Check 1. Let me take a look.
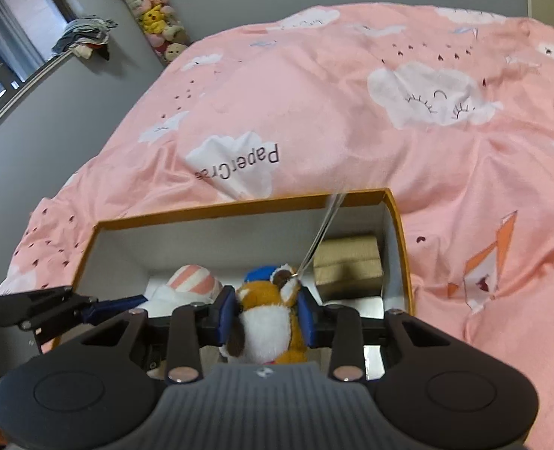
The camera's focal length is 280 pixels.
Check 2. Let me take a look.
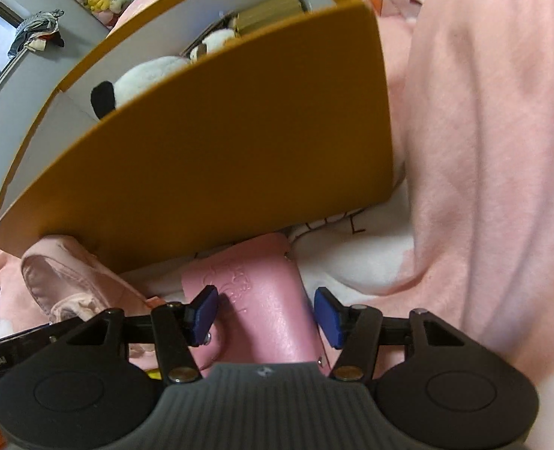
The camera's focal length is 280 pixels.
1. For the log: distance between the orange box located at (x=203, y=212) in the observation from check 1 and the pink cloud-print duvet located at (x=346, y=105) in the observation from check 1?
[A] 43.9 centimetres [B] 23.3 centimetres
B
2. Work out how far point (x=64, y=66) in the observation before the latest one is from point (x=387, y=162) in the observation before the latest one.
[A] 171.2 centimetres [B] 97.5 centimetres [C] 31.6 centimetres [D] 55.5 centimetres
A
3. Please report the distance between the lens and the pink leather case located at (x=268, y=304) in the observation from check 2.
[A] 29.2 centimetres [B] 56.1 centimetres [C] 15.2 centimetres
C
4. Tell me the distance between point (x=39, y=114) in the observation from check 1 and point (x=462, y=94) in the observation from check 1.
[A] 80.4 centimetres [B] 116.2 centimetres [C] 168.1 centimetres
C
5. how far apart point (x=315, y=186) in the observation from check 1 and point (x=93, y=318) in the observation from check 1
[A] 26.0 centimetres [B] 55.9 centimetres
A
